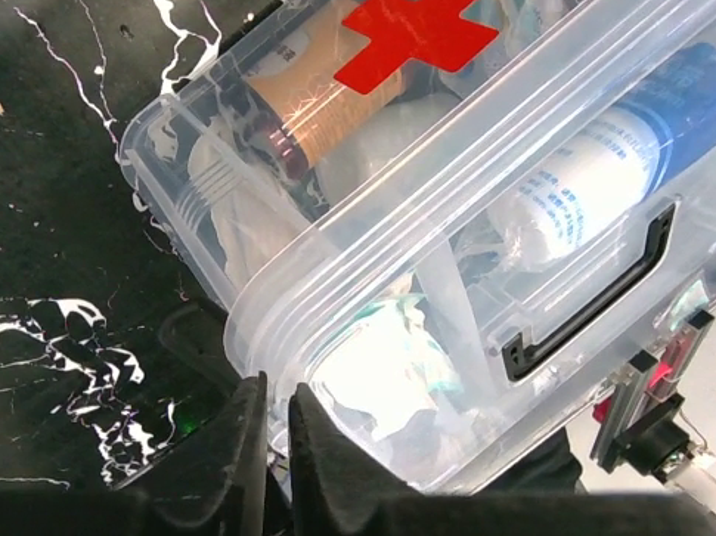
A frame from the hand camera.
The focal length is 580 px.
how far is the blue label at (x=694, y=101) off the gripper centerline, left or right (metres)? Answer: Right by 0.122 m
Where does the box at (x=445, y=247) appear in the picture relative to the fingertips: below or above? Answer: Above
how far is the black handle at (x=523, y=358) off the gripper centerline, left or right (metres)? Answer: Right by 0.091 m
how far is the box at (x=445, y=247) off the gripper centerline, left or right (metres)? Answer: Right by 0.044 m
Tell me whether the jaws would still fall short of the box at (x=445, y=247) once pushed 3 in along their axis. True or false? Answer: False
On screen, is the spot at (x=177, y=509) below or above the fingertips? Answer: Below
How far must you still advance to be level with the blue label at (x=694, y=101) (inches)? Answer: 3.0 in
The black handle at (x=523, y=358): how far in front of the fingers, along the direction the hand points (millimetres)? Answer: 47 mm
